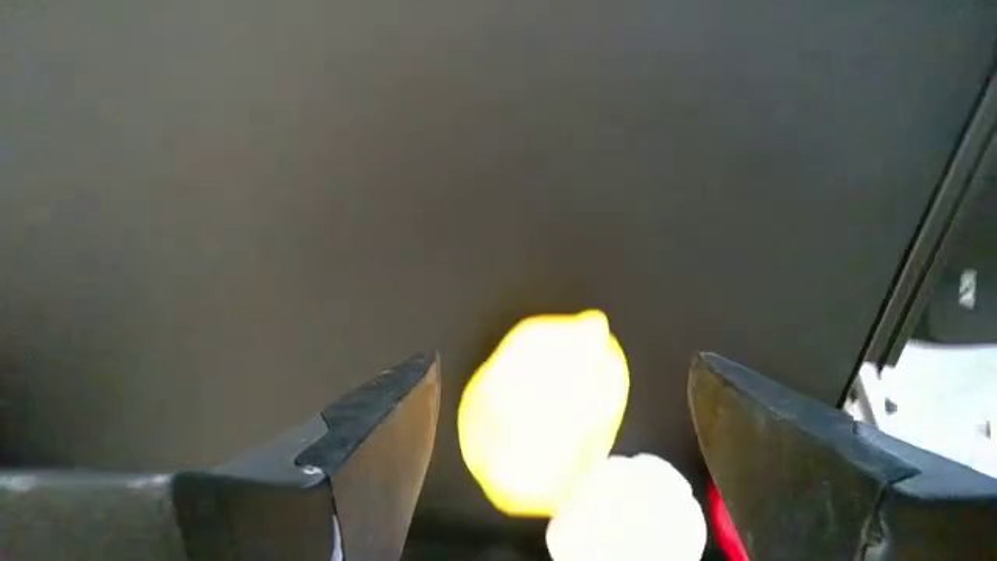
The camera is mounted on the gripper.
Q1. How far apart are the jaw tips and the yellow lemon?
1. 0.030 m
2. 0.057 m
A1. 2

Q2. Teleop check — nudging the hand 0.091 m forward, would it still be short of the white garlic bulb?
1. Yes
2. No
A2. 2

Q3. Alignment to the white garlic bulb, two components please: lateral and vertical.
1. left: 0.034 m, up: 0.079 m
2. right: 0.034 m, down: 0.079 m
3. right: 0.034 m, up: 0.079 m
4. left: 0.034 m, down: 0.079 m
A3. 2

